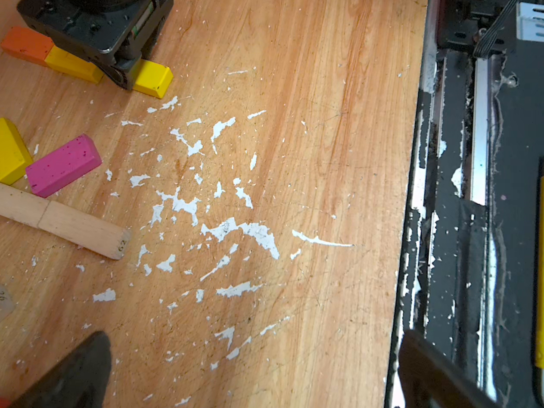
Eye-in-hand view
<question>In image terms, is the loose yellow block at 4,149 left of the end effector?
[a] Yes
[b] No</question>
<answer>[a] Yes</answer>
<question>Compute the distance along the gripper's forward axis from the finger tips to the loose yellow block at 4,149.
[a] 0.097 m
[b] 0.197 m</question>
<answer>[b] 0.197 m</answer>
<question>How far off is the magenta block at 63,163 from the hand's fingertips?
[a] 0.253 m
[b] 0.423 m</question>
<answer>[a] 0.253 m</answer>
